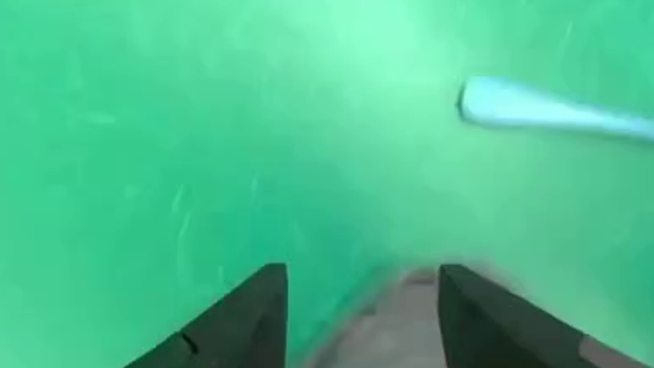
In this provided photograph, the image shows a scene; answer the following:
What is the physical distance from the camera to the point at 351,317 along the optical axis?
249mm

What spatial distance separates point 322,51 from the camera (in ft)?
0.813

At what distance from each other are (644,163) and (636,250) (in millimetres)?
39

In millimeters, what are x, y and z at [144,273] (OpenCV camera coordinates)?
(-83, 41, 248)

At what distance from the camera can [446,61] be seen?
24.8 cm

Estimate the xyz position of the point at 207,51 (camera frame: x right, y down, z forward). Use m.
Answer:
(-0.054, -0.059, 0.247)

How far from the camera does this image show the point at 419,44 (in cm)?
24.8

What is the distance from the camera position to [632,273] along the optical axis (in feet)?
0.819

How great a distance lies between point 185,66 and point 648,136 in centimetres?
20.9

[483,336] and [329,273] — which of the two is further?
[329,273]

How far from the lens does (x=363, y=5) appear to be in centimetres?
24.8

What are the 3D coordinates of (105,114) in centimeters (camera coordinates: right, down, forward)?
(-10.0, -3.1, 24.7)

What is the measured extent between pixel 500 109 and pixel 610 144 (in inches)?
2.07

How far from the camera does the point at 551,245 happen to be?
0.818ft

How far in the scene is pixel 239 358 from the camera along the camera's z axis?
0.067 metres

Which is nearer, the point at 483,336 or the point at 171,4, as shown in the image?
the point at 483,336

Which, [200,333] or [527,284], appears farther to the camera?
[527,284]

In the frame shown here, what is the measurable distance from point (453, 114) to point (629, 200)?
8.8cm

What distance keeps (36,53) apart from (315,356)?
0.187 metres

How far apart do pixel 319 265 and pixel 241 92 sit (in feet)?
0.279

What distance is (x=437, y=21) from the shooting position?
24.8 centimetres
